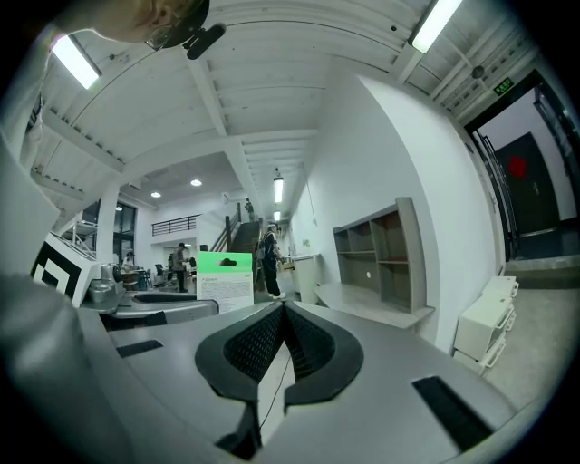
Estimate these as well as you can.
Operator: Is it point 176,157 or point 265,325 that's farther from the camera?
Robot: Point 176,157
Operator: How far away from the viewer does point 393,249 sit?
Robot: 0.72 meters
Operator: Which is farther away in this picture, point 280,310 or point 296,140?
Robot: Point 296,140
